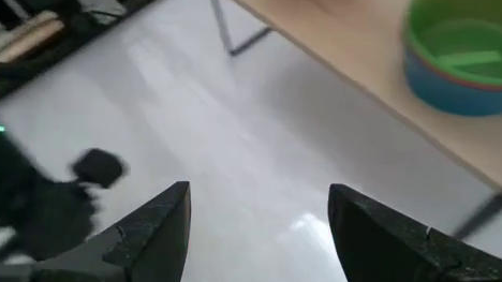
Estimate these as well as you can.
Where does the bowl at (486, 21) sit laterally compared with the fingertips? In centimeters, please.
right 21.6cm
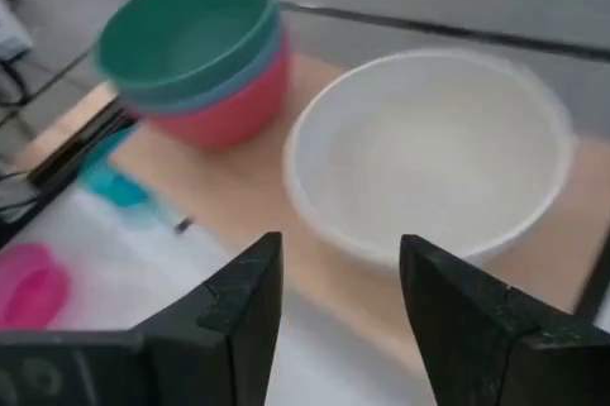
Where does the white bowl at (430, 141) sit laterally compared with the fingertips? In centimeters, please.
right 7.4cm
